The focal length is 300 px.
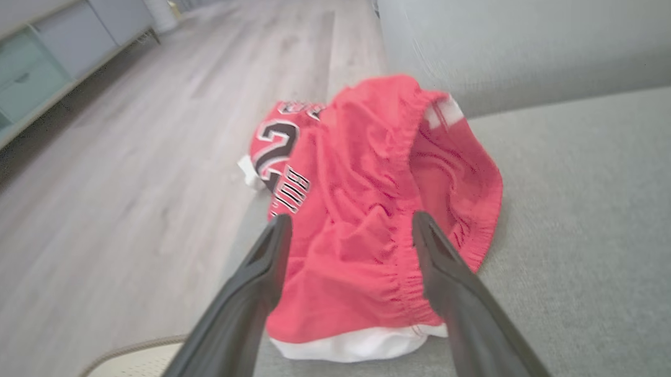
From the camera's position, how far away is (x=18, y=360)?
2.355 feet

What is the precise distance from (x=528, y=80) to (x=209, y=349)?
20.91 inches

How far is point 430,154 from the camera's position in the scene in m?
0.251

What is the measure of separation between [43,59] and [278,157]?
6.958 feet

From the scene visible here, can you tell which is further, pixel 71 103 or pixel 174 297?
pixel 71 103

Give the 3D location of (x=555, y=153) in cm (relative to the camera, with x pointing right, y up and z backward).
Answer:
(20.5, 3.3, -27.0)

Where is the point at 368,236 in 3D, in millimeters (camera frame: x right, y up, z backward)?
(23, -33, -208)

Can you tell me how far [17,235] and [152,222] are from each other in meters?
0.609

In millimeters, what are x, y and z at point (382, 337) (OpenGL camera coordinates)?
(29, -93, -184)

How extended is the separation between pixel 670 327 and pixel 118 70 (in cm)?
298.7

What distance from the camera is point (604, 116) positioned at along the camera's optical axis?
28.9 centimetres

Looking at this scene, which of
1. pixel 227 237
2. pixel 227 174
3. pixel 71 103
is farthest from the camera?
pixel 71 103

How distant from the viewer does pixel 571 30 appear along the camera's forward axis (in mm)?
456

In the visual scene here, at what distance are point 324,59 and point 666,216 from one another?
1.513 meters

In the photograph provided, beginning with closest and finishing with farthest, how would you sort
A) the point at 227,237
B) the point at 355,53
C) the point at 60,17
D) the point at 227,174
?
the point at 227,237 → the point at 227,174 → the point at 355,53 → the point at 60,17

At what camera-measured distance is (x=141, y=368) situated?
504 millimetres

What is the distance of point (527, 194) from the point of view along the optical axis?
24.4cm

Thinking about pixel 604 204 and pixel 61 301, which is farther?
pixel 61 301

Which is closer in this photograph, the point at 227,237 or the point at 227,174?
the point at 227,237

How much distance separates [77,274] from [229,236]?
1.559ft

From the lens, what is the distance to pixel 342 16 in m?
1.940

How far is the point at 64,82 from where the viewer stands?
5.668 ft

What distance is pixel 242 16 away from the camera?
8.518ft
